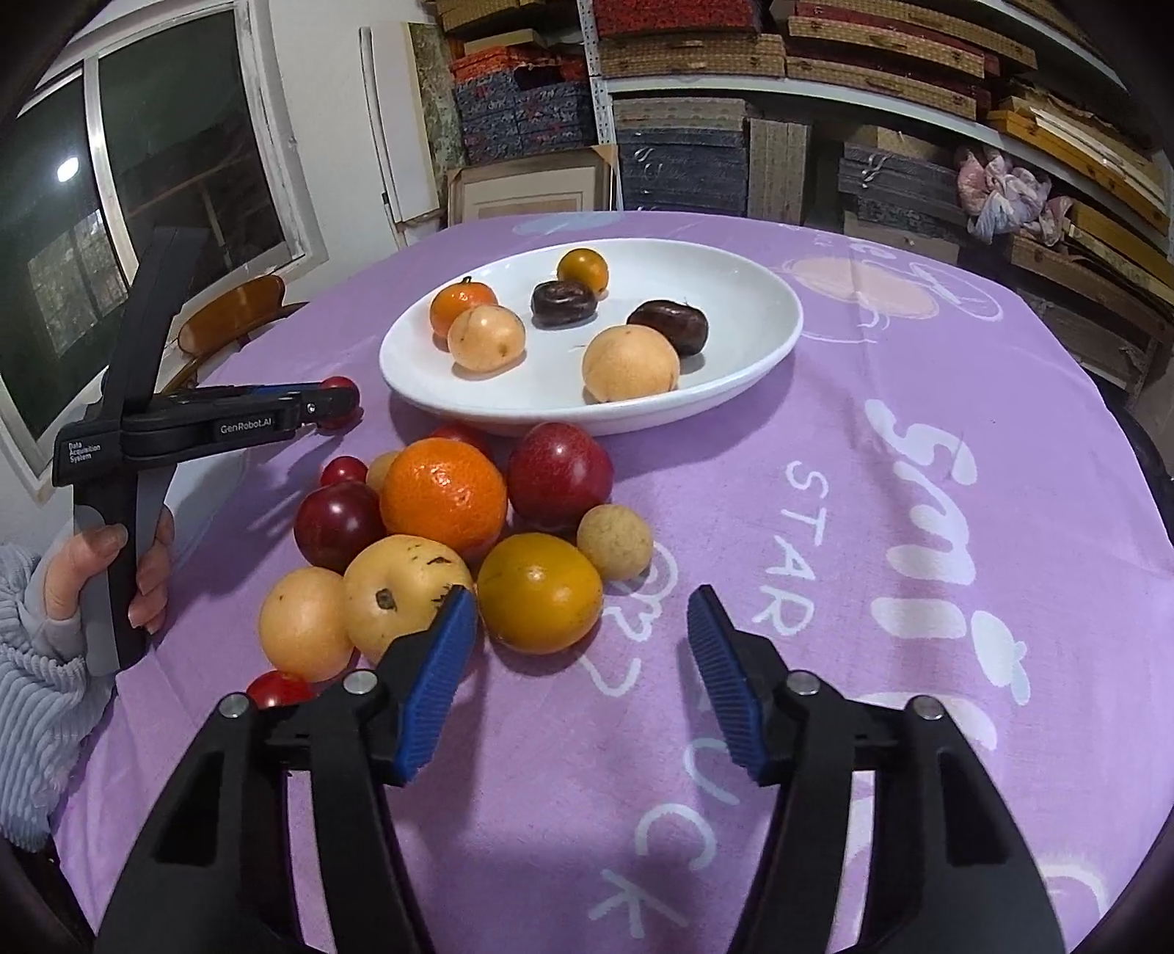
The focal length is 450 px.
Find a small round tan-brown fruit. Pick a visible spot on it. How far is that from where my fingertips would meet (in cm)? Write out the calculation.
Where the fingertips would meet: at (583, 607), depth ≈ 12.9 cm
Small round tan-brown fruit: at (629, 359), depth ≈ 19.7 cm
Ahead = object depth - fingertip depth = 19.7 - 12.9 = 6.8 cm
Right of the fingertips ≈ 2.1 cm
Down from the fingertips ≈ -9.2 cm
Straight-line distance = √(ahead² + right² + down²) = √(6.8² + 2.1² + (-9.2)²) = 11.6 cm
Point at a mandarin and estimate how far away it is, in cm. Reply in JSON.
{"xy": [442, 492], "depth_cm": 14.5}
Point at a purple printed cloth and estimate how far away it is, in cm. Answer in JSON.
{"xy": [923, 505], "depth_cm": 15.5}
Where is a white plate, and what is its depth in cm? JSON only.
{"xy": [752, 310], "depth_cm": 26.2}
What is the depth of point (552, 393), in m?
0.233
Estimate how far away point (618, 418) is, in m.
0.175
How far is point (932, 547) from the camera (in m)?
0.141
